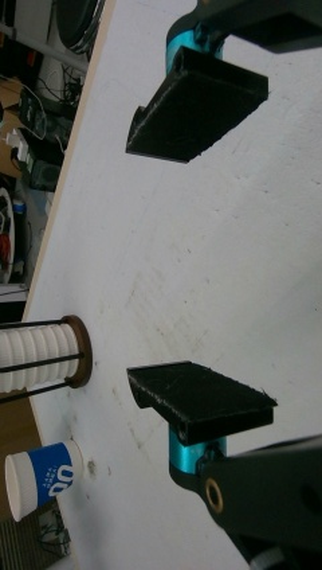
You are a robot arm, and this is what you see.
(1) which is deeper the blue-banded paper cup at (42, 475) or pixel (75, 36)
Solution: pixel (75, 36)
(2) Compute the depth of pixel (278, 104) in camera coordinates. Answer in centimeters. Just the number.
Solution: 18.6
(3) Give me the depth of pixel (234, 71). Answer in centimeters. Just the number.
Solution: 7.4
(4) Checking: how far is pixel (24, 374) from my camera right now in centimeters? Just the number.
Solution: 35.7
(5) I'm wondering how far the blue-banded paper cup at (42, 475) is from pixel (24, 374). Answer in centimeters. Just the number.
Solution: 15.0
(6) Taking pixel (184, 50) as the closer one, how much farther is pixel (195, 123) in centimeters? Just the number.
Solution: 2.1
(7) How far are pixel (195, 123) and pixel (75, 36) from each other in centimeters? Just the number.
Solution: 107.5
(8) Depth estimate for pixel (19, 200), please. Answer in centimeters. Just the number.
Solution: 277.0
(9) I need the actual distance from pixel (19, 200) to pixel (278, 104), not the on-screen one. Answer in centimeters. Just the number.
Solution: 303.3
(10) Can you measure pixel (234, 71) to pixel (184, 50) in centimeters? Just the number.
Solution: 1.4
